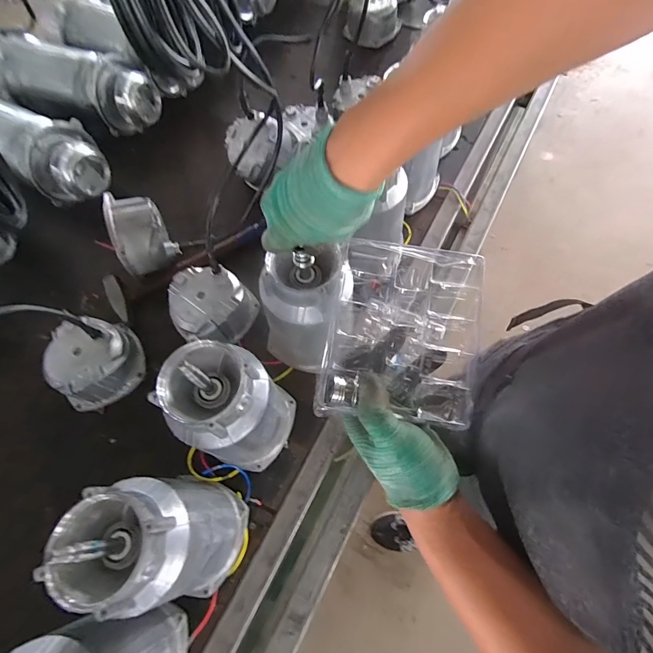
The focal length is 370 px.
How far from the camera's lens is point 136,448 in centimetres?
60.7

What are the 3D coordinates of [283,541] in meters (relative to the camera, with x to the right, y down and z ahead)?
(-0.057, 0.289, 0.503)

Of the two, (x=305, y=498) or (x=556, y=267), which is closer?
(x=305, y=498)

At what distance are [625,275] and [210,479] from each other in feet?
5.789

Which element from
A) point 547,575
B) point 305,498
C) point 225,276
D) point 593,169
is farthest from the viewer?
point 593,169

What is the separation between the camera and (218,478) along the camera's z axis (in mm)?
537

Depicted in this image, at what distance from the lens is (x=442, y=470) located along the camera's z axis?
305 mm

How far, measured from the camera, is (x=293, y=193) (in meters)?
0.309

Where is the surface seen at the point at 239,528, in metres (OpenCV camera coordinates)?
(-0.115, 0.267, 0.494)

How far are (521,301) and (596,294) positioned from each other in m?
0.302

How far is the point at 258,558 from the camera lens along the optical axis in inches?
19.38

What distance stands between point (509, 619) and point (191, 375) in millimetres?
321

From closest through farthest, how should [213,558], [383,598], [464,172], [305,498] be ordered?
[213,558] → [305,498] → [464,172] → [383,598]

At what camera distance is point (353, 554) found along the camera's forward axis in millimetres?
1187

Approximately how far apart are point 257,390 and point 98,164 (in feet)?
2.003

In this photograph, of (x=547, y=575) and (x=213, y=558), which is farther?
(x=213, y=558)

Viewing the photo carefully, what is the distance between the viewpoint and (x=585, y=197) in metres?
1.752

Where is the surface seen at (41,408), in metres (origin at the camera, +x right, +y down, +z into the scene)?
(-0.473, 0.136, 0.620)

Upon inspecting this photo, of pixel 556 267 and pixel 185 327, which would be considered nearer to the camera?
pixel 185 327

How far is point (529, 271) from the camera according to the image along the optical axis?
158.9cm

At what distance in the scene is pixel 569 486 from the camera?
8.01 inches

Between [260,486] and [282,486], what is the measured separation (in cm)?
3.1

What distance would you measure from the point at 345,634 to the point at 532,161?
212.3cm
